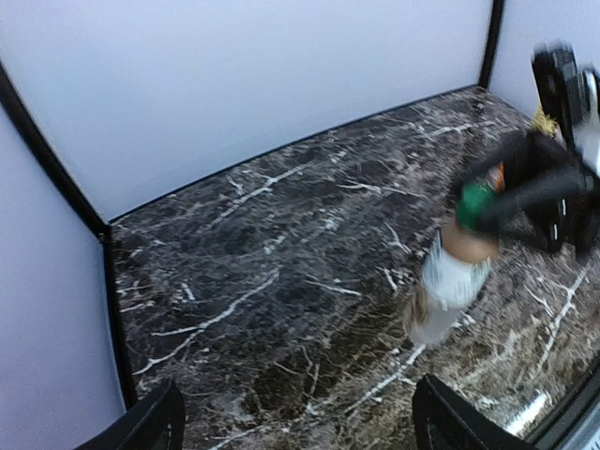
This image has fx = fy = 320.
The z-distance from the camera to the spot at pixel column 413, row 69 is 74.3 centimetres.
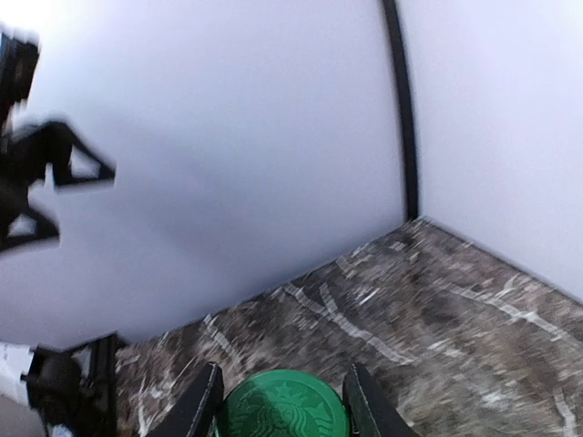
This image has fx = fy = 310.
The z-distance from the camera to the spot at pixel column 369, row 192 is 66.5 centimetres.
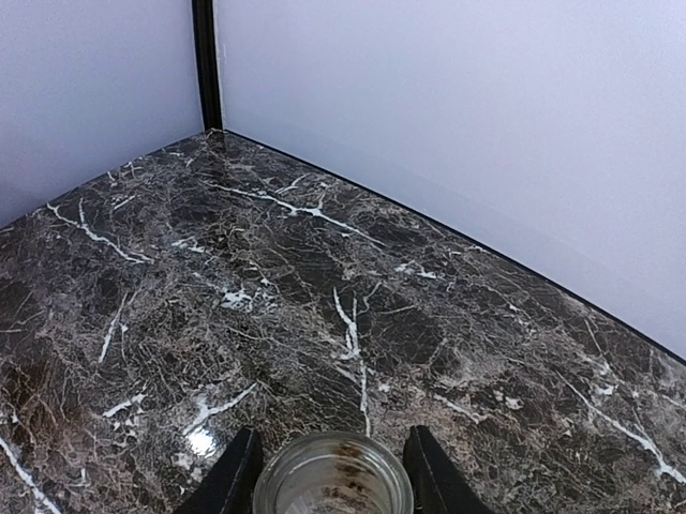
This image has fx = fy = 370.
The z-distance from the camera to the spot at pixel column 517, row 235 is 40.5 centimetres.
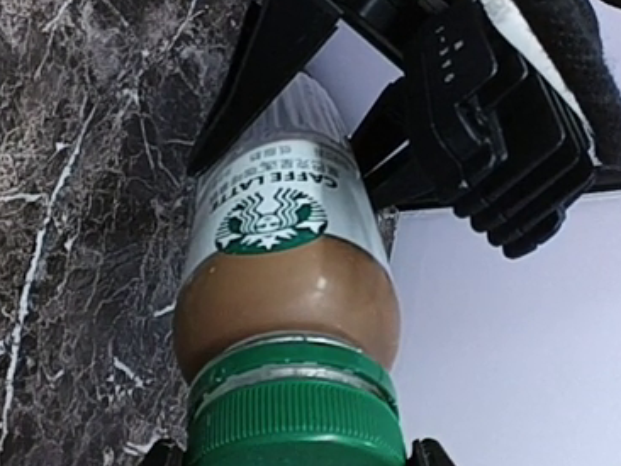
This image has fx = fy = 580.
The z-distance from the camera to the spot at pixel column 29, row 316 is 36.4 centimetres.
